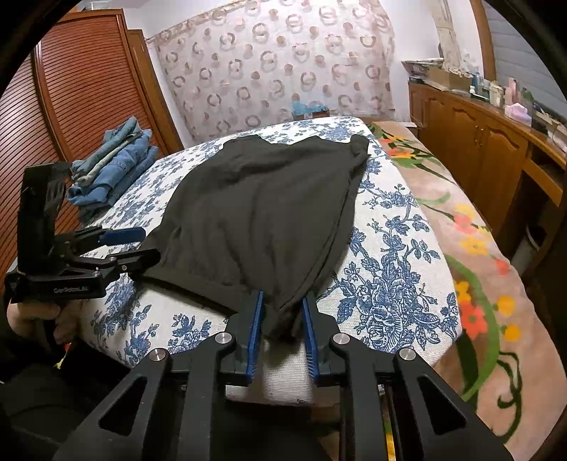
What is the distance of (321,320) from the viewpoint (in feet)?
0.311

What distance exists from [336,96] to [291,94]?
0.402 metres

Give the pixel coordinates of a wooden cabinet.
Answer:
(470, 142)

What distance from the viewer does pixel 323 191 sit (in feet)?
0.613

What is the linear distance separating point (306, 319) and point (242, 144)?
0.957ft

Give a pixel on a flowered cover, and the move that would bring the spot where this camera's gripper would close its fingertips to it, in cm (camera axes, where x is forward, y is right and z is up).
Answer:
[470,248], offset (26.7, 45.0, 3.1)

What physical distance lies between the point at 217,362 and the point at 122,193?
1.595 feet

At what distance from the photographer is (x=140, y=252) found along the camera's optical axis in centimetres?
16.5

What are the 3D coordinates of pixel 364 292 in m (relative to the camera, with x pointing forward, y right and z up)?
(0.126, 0.049, -0.028)

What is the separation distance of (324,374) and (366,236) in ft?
0.369

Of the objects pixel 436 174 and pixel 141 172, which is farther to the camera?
pixel 436 174

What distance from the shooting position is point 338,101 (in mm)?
1671

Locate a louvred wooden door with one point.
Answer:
(71, 106)

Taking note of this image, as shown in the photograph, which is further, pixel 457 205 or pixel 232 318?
pixel 457 205

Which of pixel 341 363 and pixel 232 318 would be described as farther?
pixel 232 318

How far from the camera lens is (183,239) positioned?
0.189 metres

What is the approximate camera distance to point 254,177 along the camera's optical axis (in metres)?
0.236

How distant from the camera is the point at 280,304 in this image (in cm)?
12.1

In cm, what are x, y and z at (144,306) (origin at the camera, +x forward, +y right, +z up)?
(15.4, -10.9, -4.8)

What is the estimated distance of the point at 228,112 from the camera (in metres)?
1.925

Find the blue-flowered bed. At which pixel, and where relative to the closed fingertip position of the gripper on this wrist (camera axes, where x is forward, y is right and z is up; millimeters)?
[389, 248], offset (15, 74, 35)
